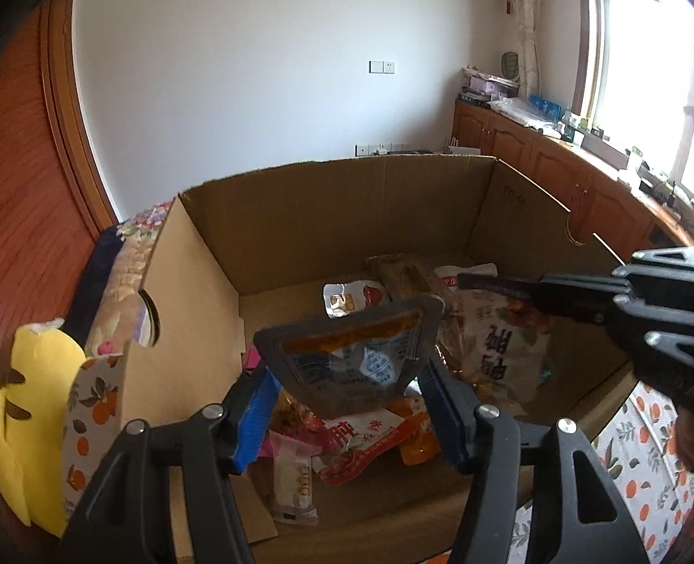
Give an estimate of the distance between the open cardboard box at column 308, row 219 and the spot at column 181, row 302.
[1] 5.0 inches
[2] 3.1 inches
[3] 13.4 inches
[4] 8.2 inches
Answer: 1
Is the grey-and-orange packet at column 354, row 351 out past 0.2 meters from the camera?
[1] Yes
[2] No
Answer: 2
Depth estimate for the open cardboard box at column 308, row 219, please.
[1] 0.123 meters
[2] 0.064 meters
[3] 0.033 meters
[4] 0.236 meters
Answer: 4
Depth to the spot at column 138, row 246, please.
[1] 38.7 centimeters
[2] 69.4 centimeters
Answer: 2
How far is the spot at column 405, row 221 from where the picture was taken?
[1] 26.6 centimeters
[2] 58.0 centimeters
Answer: 1
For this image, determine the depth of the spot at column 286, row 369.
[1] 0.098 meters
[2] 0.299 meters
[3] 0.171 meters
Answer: 1
